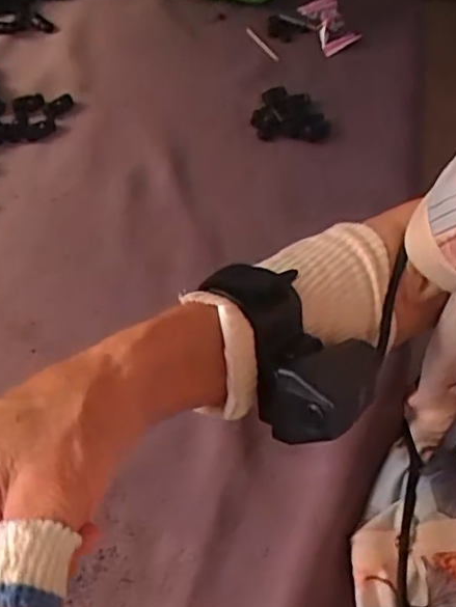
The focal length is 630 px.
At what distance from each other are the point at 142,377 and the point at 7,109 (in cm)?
39.4

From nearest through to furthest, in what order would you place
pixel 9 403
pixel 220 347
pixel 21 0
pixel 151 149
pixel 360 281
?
pixel 9 403 → pixel 220 347 → pixel 360 281 → pixel 151 149 → pixel 21 0

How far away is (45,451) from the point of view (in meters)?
0.201

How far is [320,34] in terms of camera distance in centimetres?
65.9

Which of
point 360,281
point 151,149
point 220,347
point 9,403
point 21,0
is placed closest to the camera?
point 9,403

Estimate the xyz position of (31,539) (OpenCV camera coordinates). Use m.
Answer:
(-0.060, 0.071, 0.188)

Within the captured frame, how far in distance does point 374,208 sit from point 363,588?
1.174 feet

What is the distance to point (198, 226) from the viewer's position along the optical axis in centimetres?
52.9

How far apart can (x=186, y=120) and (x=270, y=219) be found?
0.123 metres

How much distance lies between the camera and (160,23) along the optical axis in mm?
656

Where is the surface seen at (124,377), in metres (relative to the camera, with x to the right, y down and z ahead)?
(-0.039, 0.028, 0.236)

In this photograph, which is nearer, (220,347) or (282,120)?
(220,347)

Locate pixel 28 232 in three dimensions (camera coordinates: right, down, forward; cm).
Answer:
(-15.0, -5.3, 46.8)

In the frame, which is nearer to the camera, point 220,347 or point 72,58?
point 220,347

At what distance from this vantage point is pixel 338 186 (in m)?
0.578

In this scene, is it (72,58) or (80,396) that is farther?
(72,58)

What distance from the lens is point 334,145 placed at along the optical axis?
1.890 feet

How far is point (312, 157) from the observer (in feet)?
1.872

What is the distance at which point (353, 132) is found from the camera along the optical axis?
58.1cm

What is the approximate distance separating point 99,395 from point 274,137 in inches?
15.81

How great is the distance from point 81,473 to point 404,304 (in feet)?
0.708

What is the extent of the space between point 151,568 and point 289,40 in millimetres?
530

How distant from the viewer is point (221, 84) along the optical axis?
613 mm
